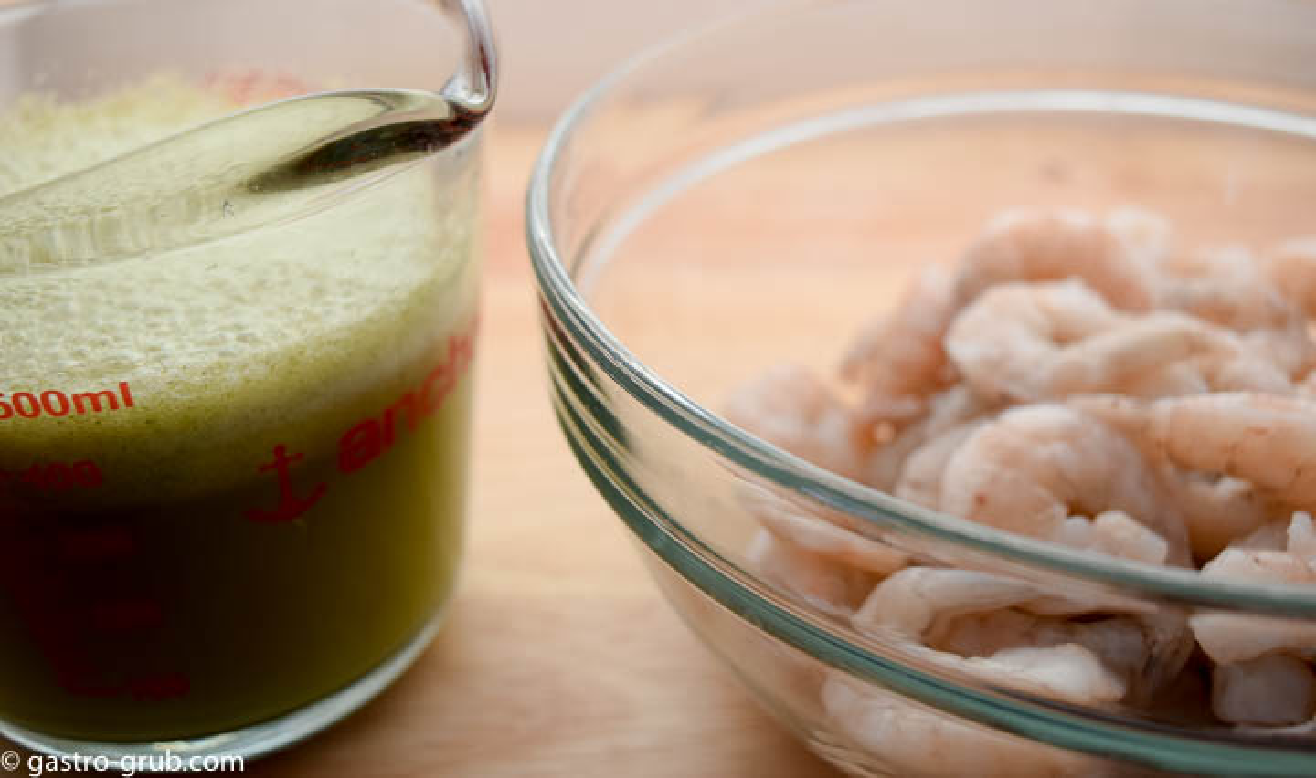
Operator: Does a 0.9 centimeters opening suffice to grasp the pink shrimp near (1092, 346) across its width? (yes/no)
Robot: no
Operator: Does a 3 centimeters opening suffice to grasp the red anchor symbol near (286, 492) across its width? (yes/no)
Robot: yes
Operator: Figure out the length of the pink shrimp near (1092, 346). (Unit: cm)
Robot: 7.1
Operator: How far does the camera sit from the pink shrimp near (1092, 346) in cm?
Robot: 44.5
